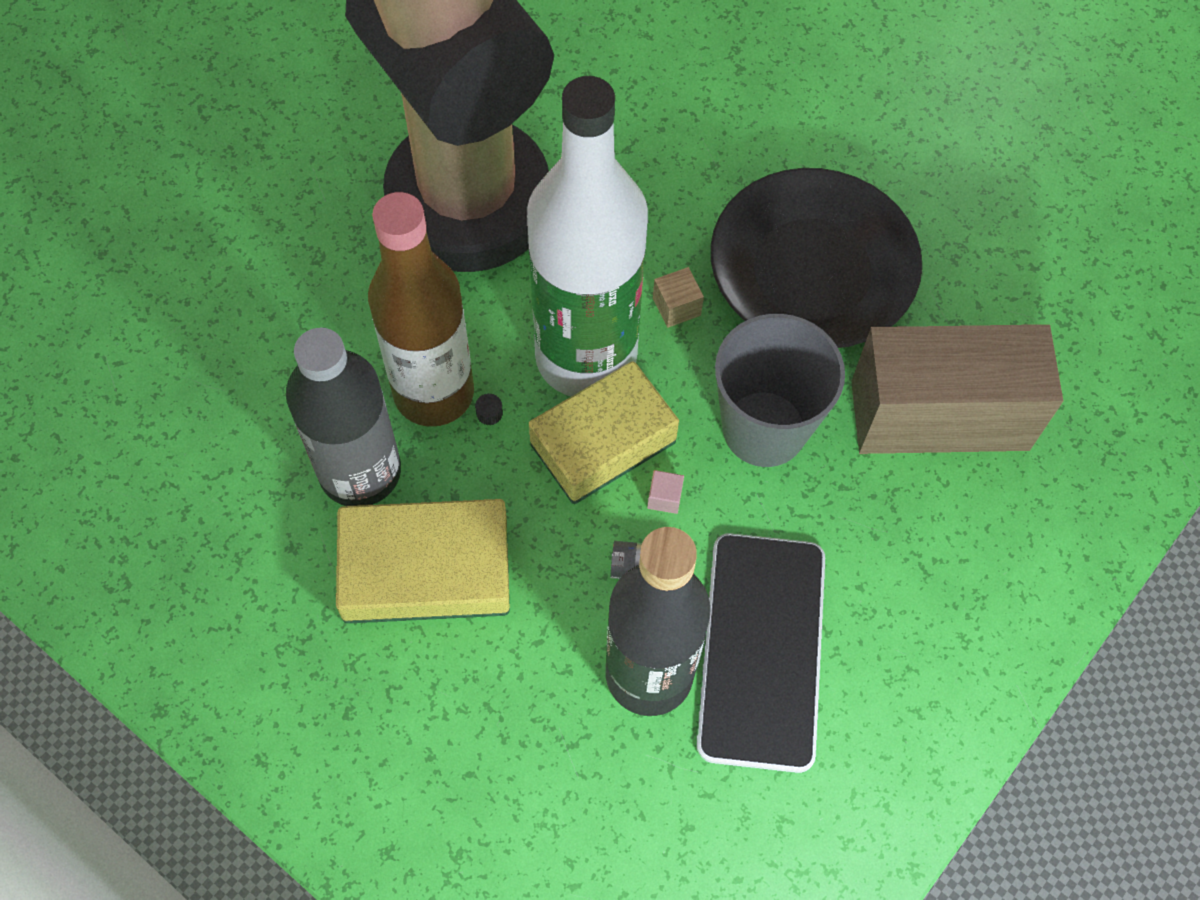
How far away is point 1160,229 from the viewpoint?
45.02 inches

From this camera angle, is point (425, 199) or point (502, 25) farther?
point (425, 199)

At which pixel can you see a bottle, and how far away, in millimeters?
(657, 626), 832 millimeters

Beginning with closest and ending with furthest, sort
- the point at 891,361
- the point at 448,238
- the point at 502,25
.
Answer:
the point at 502,25 < the point at 891,361 < the point at 448,238

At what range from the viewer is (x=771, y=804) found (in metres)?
0.956

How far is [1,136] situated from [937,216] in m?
0.743

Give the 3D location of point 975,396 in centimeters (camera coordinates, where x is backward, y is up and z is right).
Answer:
(-99.0, 3.6, 25.4)

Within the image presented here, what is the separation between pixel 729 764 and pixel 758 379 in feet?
0.909

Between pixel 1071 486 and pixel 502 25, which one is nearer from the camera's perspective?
pixel 502 25

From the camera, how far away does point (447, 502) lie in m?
1.006

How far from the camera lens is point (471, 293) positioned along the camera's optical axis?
3.647ft

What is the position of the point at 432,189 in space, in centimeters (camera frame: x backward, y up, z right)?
(-107.4, 19.1, -12.3)

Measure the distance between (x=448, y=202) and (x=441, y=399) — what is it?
15.6 cm

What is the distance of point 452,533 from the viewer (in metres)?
0.995

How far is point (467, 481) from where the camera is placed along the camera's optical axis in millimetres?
1047

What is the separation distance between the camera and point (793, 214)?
3.733 feet

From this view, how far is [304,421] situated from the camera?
92.3 centimetres

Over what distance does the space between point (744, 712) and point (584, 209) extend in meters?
0.348
